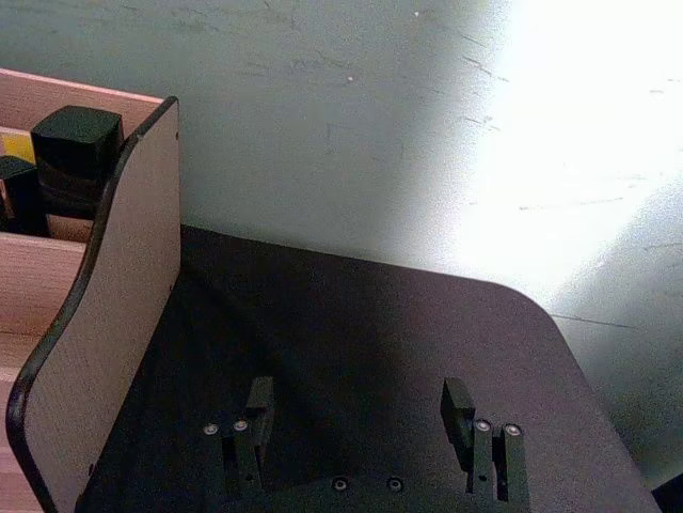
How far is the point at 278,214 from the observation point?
1.268 ft

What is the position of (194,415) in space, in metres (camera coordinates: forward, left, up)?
(0.248, 0.085, -0.094)

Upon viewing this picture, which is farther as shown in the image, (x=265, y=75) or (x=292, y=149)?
(x=292, y=149)

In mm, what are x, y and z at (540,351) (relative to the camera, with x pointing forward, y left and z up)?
(342, -165, -77)

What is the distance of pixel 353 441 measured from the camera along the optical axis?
0.254 meters

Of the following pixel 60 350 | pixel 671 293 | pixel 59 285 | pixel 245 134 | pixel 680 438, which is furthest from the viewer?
pixel 680 438

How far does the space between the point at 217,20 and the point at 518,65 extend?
0.727 ft

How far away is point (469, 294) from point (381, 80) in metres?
0.196

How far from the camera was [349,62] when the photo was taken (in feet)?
1.021

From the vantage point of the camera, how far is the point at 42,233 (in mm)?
213

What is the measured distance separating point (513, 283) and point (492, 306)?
0.071m

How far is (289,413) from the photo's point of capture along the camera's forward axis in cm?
26.1

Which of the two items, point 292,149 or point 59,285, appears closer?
point 59,285

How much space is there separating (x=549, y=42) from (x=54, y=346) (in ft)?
1.151

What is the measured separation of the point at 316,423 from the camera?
0.259 m

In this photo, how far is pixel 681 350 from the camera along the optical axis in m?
0.477

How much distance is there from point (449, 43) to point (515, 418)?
10.64 inches

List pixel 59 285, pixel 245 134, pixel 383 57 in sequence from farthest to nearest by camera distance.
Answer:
pixel 245 134, pixel 383 57, pixel 59 285

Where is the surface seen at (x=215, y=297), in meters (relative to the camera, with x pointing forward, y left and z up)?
(0.323, 0.095, -0.032)

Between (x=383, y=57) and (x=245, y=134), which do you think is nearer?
(x=383, y=57)

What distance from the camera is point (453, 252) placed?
1.329 feet

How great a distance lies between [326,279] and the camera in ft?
1.178

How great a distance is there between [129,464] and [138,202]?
5.48 inches
